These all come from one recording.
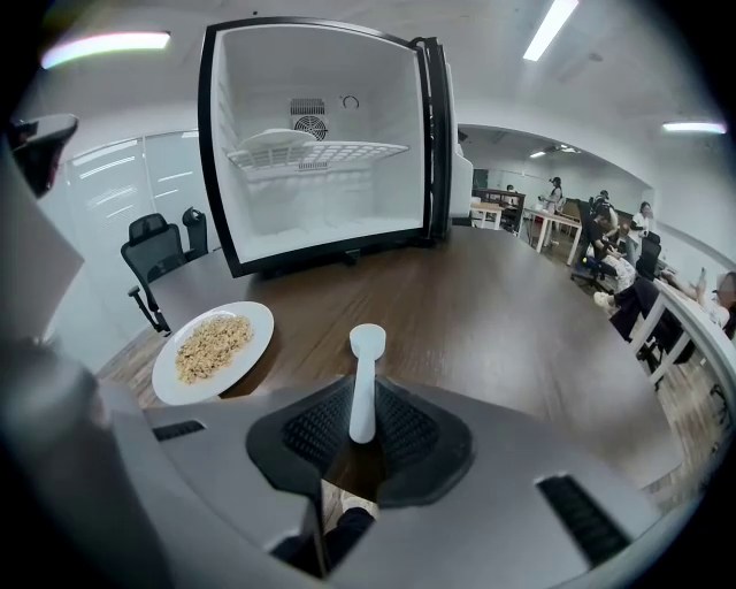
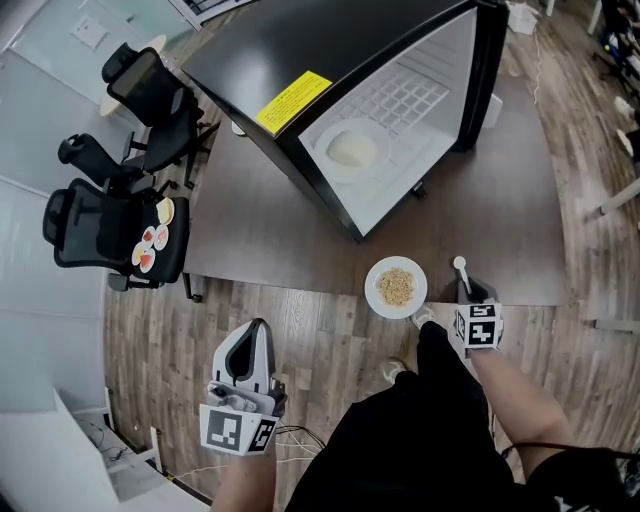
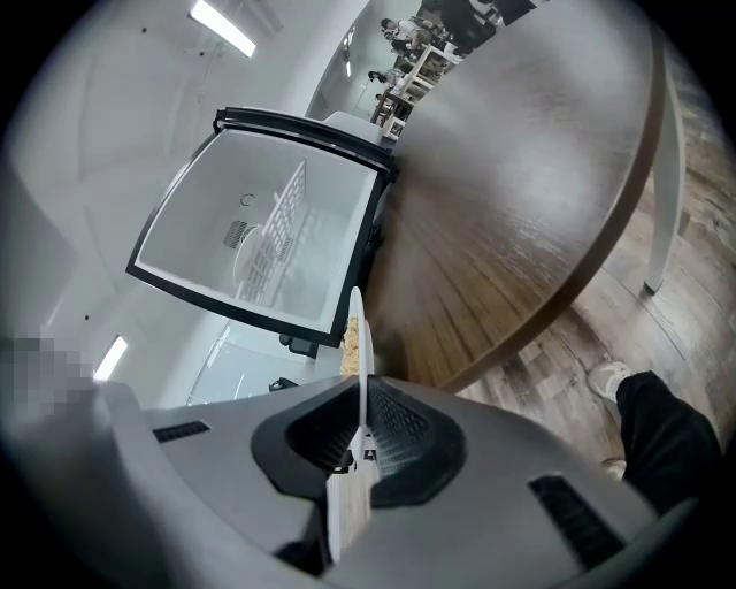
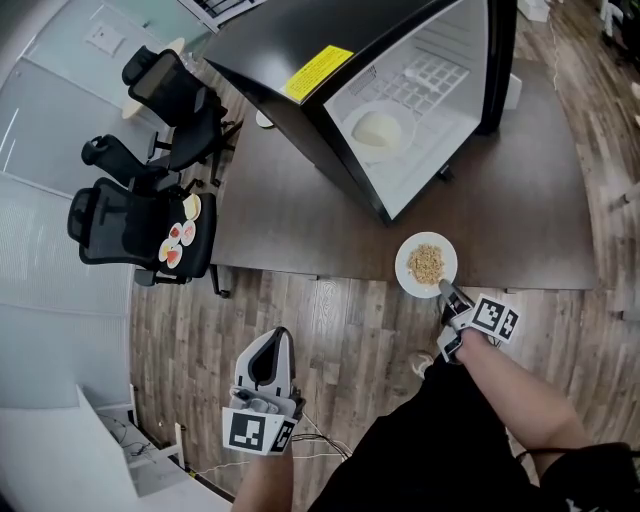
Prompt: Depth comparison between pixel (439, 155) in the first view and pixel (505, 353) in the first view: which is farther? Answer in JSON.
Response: {"result": "pixel (439, 155) in the first view"}

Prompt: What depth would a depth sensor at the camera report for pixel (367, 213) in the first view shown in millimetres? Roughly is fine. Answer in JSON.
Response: {"result_mm": 519}

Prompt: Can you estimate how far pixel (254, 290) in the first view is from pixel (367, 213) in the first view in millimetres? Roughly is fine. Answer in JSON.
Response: {"result_mm": 401}

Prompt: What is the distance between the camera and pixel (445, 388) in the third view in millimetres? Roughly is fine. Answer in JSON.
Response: {"result_mm": 102}

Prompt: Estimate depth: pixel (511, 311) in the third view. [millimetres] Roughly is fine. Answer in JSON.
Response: {"result_mm": 73}

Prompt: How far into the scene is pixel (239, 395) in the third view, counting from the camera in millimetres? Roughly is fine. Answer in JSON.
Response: {"result_mm": 2089}

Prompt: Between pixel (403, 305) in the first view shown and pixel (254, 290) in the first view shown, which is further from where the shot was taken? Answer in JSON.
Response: {"result": "pixel (254, 290) in the first view shown"}

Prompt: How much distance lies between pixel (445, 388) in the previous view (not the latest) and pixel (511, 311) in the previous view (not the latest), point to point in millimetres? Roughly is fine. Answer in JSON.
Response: {"result_mm": 65}

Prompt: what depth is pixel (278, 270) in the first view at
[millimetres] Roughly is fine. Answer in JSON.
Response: {"result_mm": 335}

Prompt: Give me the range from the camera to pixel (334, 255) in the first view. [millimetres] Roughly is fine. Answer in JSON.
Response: {"result_mm": 351}

